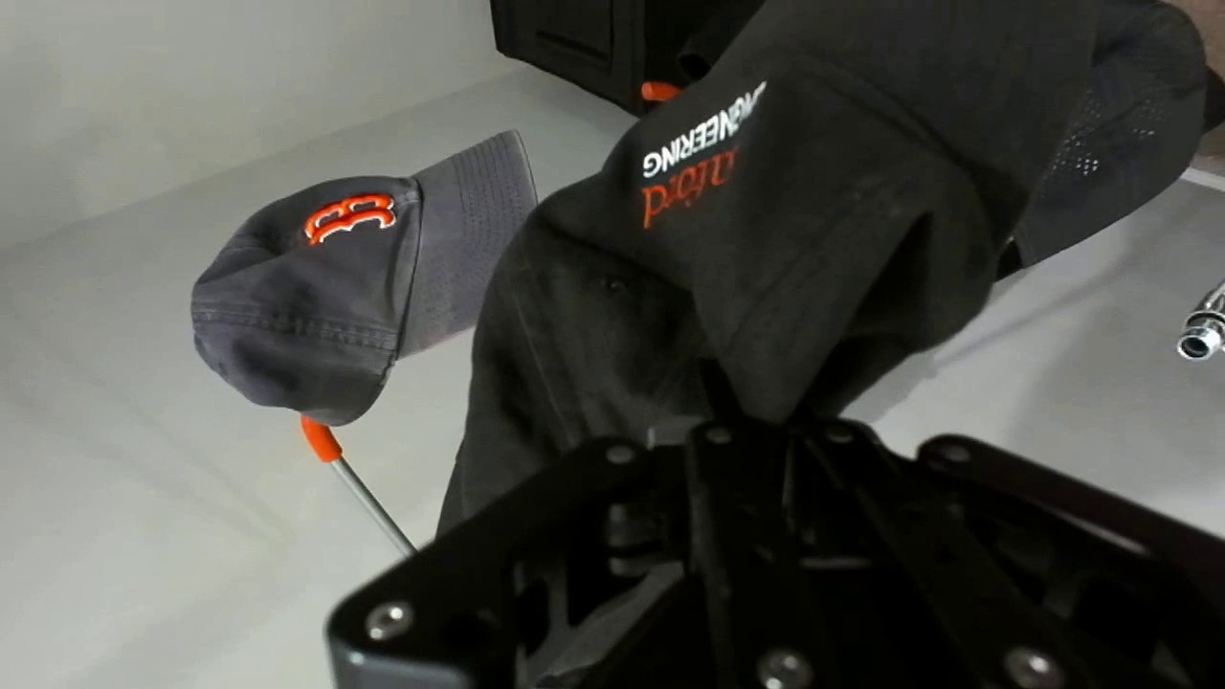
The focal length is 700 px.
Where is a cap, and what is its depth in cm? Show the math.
Position in the image: (342, 283)
Edges: (226, 380), (520, 144)
Apparent span = sqrt((520 - 226)^2 + (380 - 144)^2) = 377 px
Physical span ≈ 20.9 cm
Depth = focal length * physical span / apparent span = 700 * 20.9 / 377 = 38.8 cm
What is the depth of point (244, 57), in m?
1.309
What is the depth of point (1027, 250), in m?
0.424
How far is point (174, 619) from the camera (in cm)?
70.8
